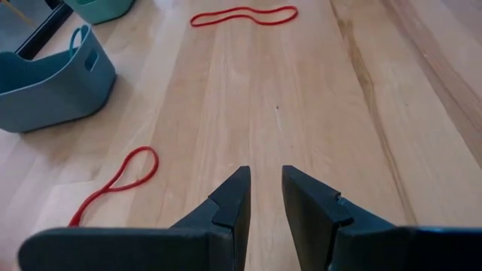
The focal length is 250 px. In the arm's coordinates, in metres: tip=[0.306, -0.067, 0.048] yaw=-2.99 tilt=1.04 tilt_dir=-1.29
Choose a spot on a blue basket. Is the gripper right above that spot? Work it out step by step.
Blue basket: pixel (56, 87)
Spot straight below the gripper: (279, 223)
Offset right in the image ~ -0.195 m
Offset up in the image ~ 0.129 m
Image right, in the arm's axes = (cos(yaw), sin(yaw)) = (cos(-2.99), sin(-2.99)) = (-0.989, -0.151)
Image up, in the arm's axes = (-sin(yaw), cos(yaw)) = (0.151, -0.989)
Move = offset right * image right + offset up * image up = -0.195 * (-0.989, -0.151) + 0.129 * (0.151, -0.989) = (0.212, -0.098) m
New position = tip + move = (0.306, -0.067) + (0.212, -0.098) = (0.518, -0.165) m
Distance to move = sqrt(0.212**2 + (-0.098)**2) = 0.234 m
Lined up (within 0.02 m)? 0.234 >= 0.02, so no
